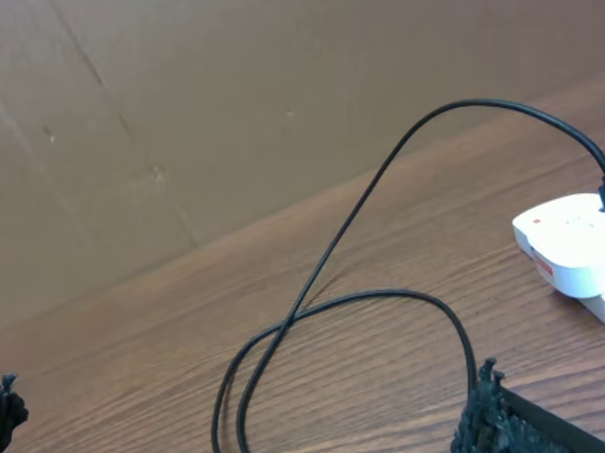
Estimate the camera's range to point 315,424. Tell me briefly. About 318 millimeters.
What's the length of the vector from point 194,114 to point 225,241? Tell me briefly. Best guess: 172 millimeters.
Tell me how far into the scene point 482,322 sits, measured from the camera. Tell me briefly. Somewhere near 339 millimeters.
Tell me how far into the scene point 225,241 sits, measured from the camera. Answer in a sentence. I'd estimate 627 millimeters.
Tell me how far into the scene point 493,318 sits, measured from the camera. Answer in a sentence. It's about 338 millimeters away.
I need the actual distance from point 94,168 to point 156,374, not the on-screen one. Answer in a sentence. I get 311 millimeters.
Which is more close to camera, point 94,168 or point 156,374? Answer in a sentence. Point 156,374 is the nearer one.
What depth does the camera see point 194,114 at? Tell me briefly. 585 millimeters, roughly.
